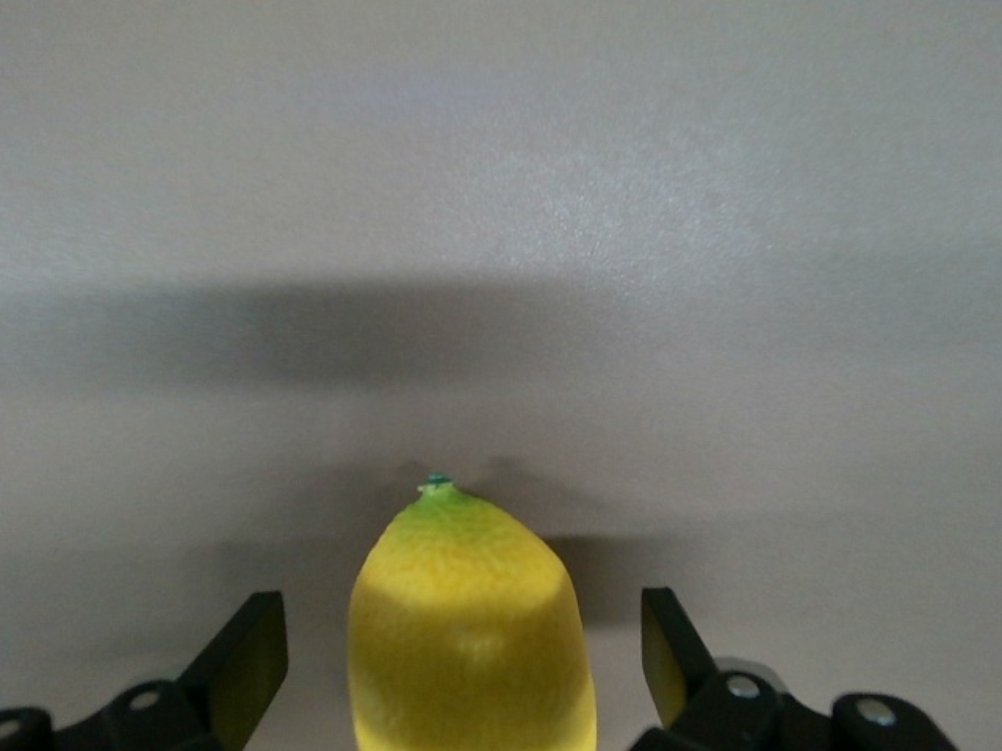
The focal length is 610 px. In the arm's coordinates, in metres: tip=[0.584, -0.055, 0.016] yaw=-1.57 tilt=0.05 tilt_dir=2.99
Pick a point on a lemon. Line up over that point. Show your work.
Lemon: pixel (470, 626)
Spot straight below the gripper: (464, 598)
Offset right in the picture ≈ 0.003 m
Offset up in the picture ≈ 0.011 m (measured parallel to the ground, though from here the point appears below the landing spot)
Picture right, in the arm's axes = (cos(yaw), sin(yaw)) = (cos(-1.57), sin(-1.57)) = (0.001, -1.000)
Picture up, in the arm's axes = (-sin(yaw), cos(yaw)) = (1.000, 0.001)
Move = offset right * picture right + offset up * picture up = 0.003 * (0.001, -1.000) + 0.011 * (1.000, 0.001) = (0.011, -0.003) m
New position = tip + move = (0.584, -0.055) + (0.011, -0.003) = (0.595, -0.058) m
Distance to move = sqrt(0.011^2 + (-0.003)^2) = 0.011 m
Already lined up (within 0.02 m)? 0.011 < 0.02, so yes
